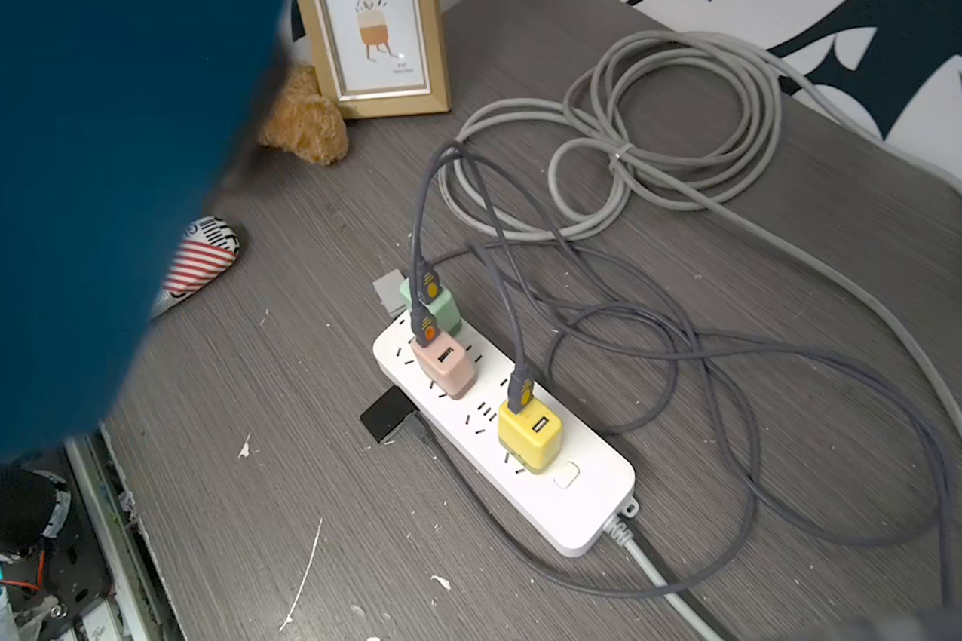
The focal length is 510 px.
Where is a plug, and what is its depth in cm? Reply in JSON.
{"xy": [442, 358], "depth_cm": 36.2}
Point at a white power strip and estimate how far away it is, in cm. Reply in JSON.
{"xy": [568, 499], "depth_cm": 34.6}
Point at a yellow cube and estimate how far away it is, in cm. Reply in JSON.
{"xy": [528, 430], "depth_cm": 32.3}
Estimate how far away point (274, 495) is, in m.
0.421
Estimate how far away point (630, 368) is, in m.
0.411
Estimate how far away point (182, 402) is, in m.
0.474
